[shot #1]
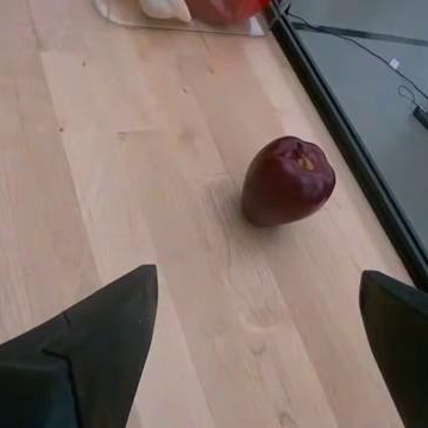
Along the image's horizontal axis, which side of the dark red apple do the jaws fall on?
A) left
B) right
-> A) left
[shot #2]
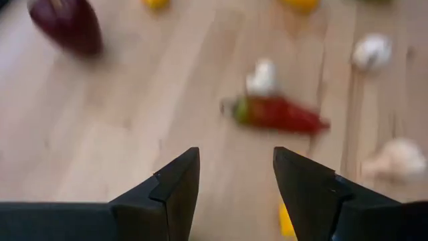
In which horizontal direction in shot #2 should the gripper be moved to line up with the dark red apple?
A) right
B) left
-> B) left
